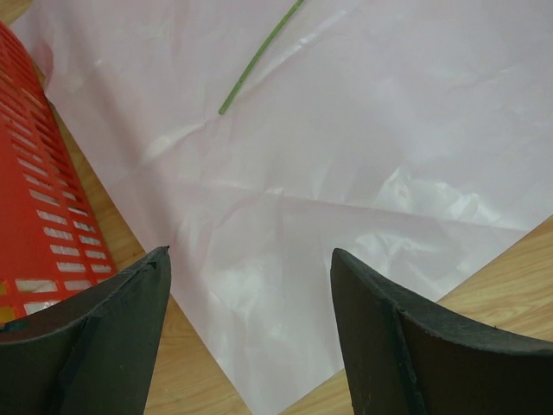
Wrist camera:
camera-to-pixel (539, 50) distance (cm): 35.7
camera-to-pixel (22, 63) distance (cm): 37.6
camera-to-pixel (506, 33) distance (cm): 36.4
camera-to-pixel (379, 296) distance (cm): 9.7
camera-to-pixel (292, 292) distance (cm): 33.9
